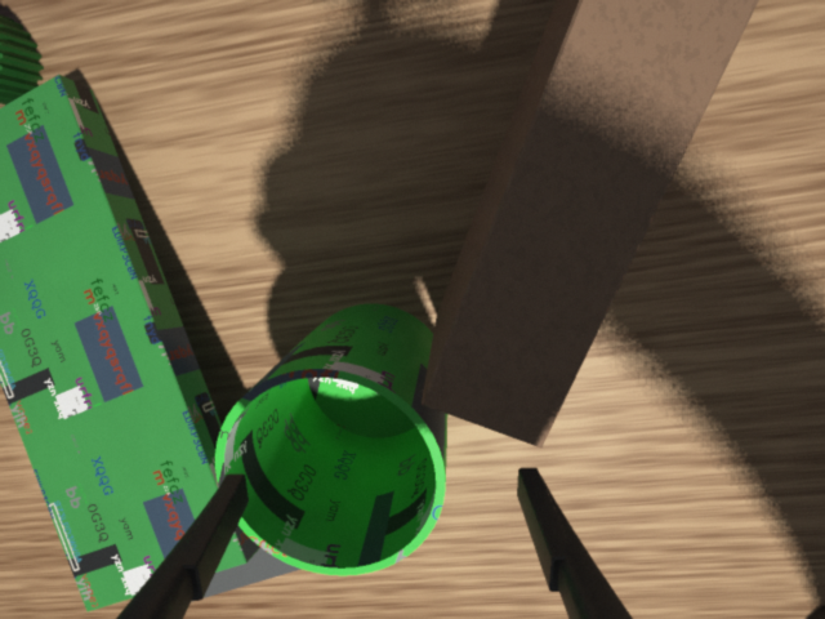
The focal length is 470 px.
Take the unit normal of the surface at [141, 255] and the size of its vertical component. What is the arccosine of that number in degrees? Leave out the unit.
90
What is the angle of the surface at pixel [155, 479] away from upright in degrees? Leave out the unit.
78
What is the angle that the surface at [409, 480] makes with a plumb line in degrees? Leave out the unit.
1
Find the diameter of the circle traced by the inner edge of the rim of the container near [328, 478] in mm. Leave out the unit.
78
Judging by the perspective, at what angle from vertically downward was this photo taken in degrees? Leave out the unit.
16
